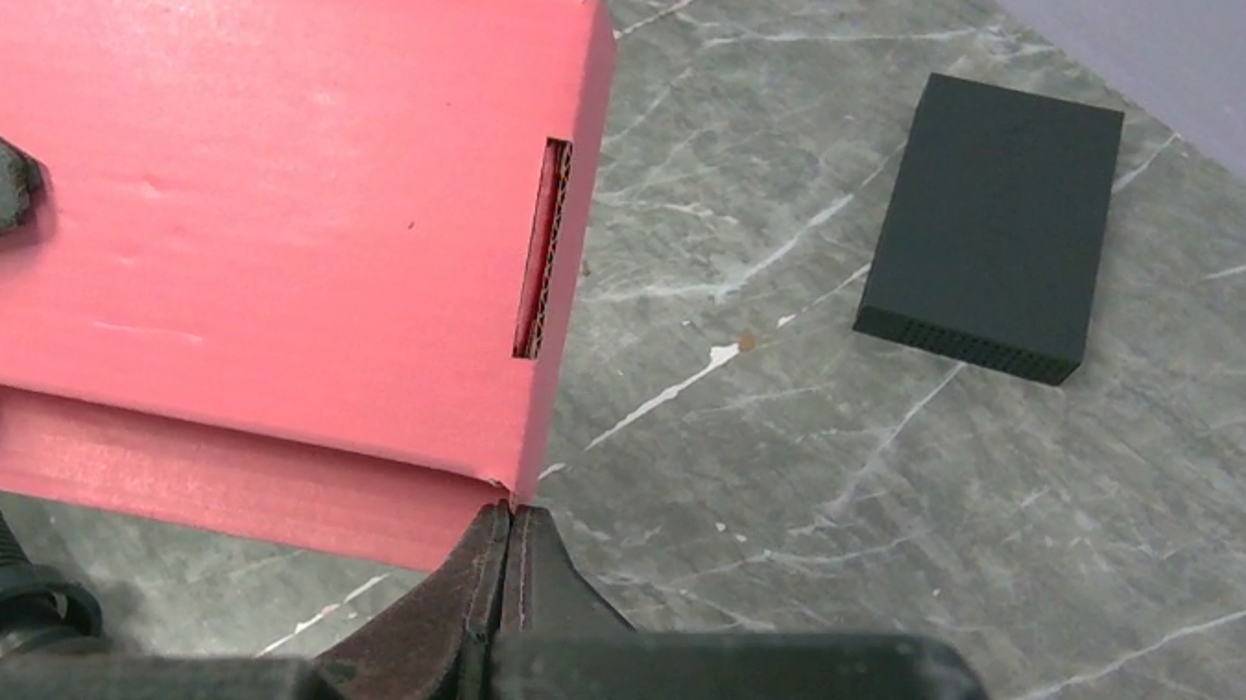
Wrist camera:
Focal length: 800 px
[request] To grasp the black box at 992,231, what opening width is needed (centimetres)? Just the number.
[reply] 10.0
[request] Pick the farther one: the paper box at 242,353 or the black box at 992,231.
[reply] black box
